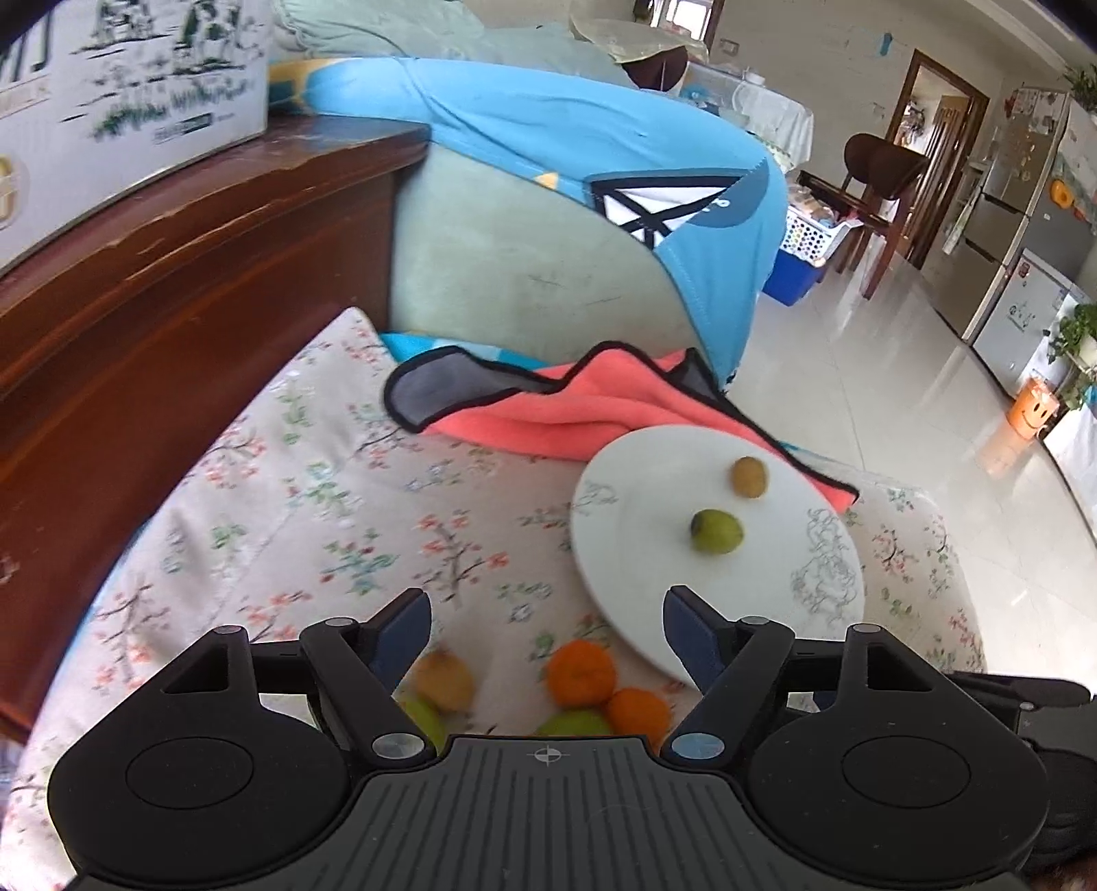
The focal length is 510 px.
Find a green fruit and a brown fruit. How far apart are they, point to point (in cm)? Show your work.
Green fruit: at (715, 530), depth: about 30.0 cm
Brown fruit: at (749, 477), depth: about 33.4 cm
Difference across the image: about 4.9 cm
Depth difference = 33.4 - 30.0 = 3.4 cm
Distance = sqrt(difference across the image^2 + depth difference^2) = sqrt(4.9^2 + 3.4^2) = 6.0 cm
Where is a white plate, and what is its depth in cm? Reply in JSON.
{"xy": [631, 542], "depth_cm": 29.7}
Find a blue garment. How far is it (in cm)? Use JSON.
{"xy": [549, 138], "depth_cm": 32.1}
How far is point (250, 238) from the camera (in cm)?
22.3
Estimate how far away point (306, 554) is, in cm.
25.6
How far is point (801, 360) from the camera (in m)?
1.337
